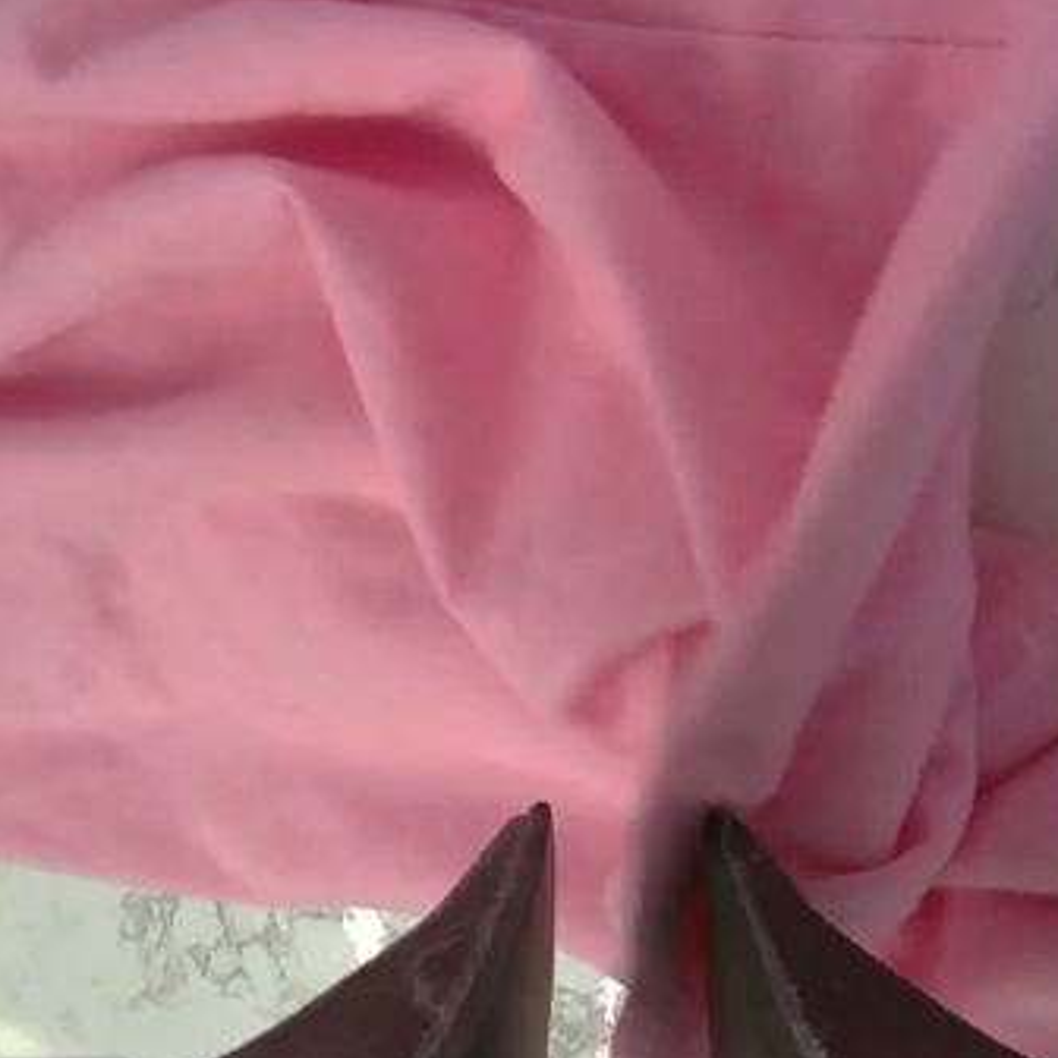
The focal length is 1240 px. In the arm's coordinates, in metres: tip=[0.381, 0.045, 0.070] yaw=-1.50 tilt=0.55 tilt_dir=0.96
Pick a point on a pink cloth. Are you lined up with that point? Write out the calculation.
Pink cloth: at (284, 398)
Spot straight below the gripper: (647, 818)
Offset right in the image ≈ -0.074 m
Offset up in the image ≈ 0.035 m
Image right, in the arm's axes = (cos(yaw), sin(yaw)) = (cos(-1.50), sin(-1.50)) = (0.071, -0.997)
Image up, in the arm's axes = (-sin(yaw), cos(yaw)) = (0.997, 0.071)
Move = offset right * image right + offset up * image up = -0.074 * (0.071, -0.997) + 0.035 * (0.997, 0.071) = (0.030, 0.076) m
Goal = tip + move = (0.381, 0.045) + (0.030, 0.076) = (0.411, 0.121) m
Distance to move = sqrt(0.030^2 + 0.076^2) = 0.082 m
Lined up (within 0.02 m)? 0.082 >= 0.02, so no
